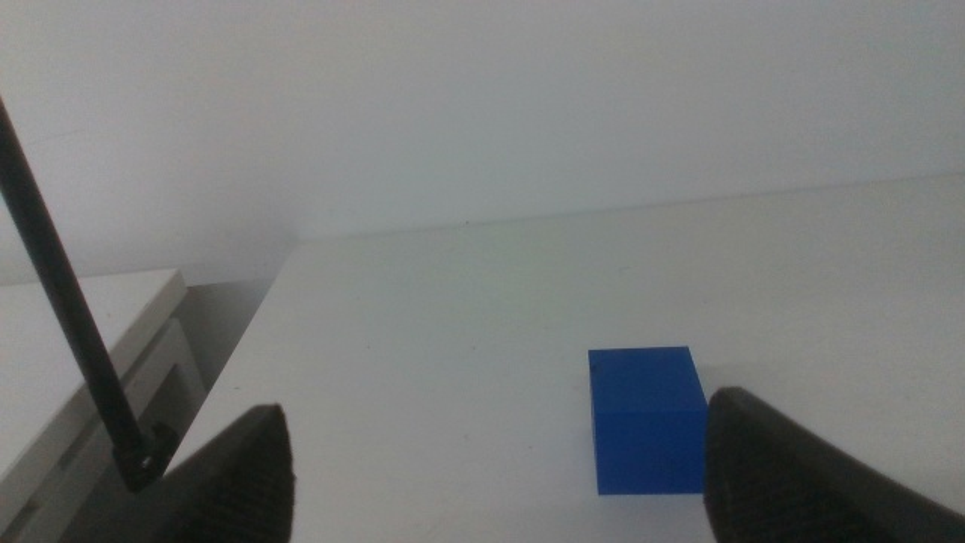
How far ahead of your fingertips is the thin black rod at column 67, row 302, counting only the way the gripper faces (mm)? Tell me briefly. Roughly 289 millimeters ahead of the tips.
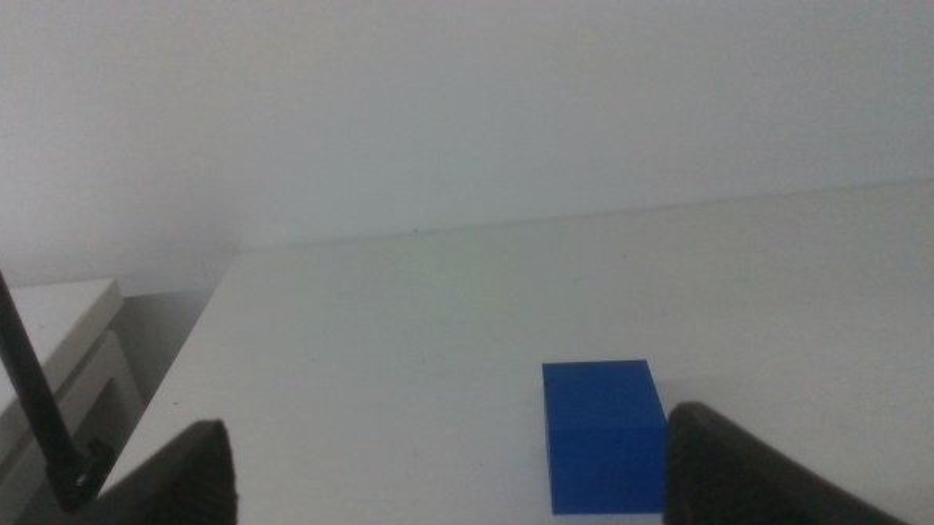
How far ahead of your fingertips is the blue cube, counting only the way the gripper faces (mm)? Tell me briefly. Roughly 158 millimeters ahead of the tips.
